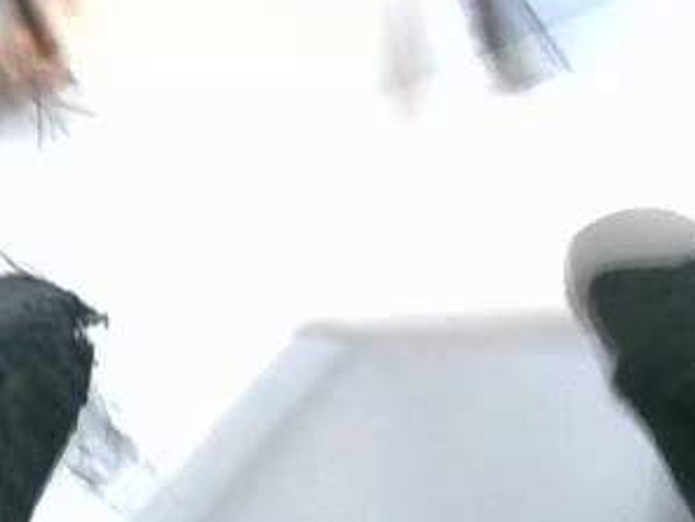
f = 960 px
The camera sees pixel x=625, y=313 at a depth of ninety-four millimetres.
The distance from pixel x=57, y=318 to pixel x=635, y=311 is fifty-six millimetres.
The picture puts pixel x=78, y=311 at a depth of one hundred millimetres.
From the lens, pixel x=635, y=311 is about ninety-two millimetres away.
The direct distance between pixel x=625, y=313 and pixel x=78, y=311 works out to fifty-five millimetres.
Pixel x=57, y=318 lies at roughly ninety-three millimetres from the camera.
